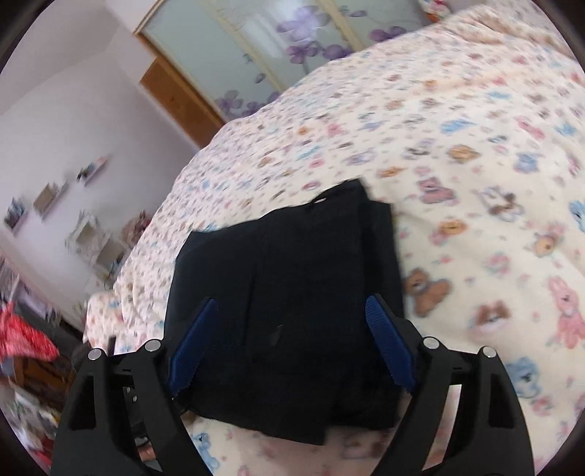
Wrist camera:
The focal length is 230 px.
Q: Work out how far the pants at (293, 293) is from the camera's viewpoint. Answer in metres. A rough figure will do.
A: ~0.17 metres.
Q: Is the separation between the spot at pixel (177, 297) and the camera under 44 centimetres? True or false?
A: True.
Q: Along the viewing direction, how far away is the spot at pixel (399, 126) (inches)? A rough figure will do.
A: ~11 inches.
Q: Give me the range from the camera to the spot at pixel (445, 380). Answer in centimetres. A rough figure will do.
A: ~5 centimetres.
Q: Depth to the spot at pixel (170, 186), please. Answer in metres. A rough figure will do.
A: ~2.67 metres.
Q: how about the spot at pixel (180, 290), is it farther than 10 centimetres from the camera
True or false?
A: True.
